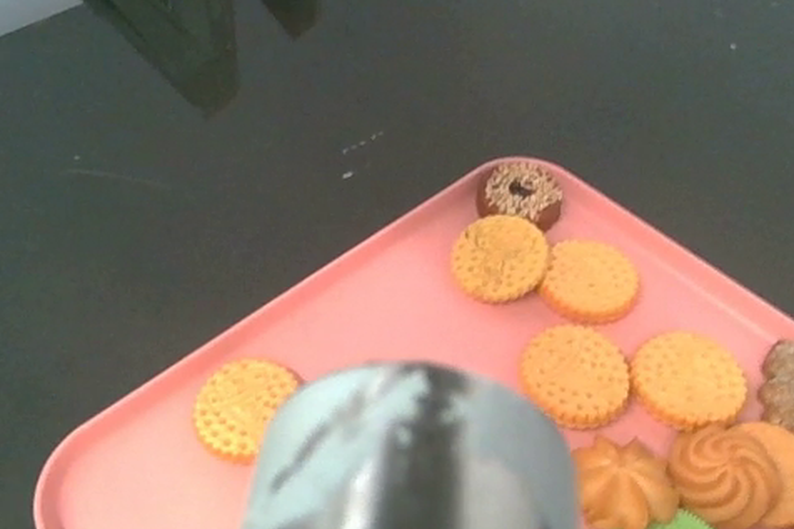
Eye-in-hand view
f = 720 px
- The orange cookie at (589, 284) is the target. Which way does the pink tray at (137, 506) have to move in the image to reach it, right or left?
- right
- is the orange cookie narrow enough for a gripper opening of 8.7 cm? Return a boolean.
- true
- From the orange cookie, which vertical direction in the image leads to the pink tray at (137, 506)? Say up or down.
- down
